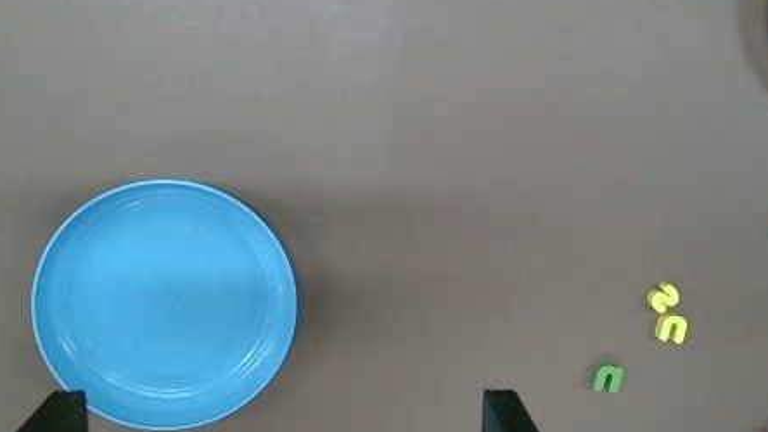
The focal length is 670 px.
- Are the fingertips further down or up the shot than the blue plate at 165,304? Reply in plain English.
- The fingertips are further down in the shot.
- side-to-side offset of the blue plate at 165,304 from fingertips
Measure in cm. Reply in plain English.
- The sideways correction needed to align the end effector with the blue plate at 165,304 is 12.0 cm to the left.
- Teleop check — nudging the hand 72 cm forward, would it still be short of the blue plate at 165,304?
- no
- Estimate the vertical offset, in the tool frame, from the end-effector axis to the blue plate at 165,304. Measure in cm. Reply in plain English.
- For the arm to point straight at the blue plate at 165,304, its up/down shift in the gripper frame is 9.1 cm down.
